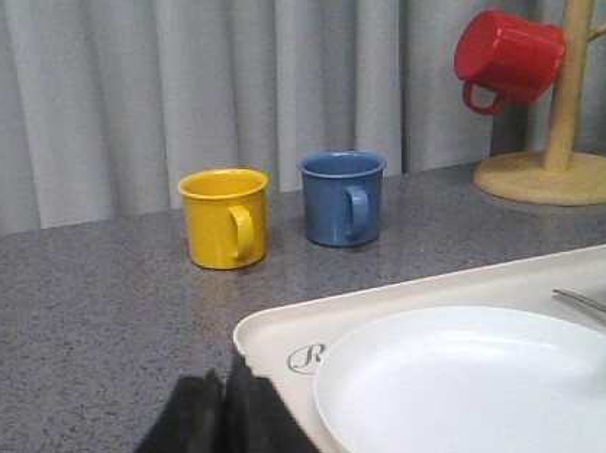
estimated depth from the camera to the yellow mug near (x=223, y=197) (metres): 0.575
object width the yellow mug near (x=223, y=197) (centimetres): 6.8
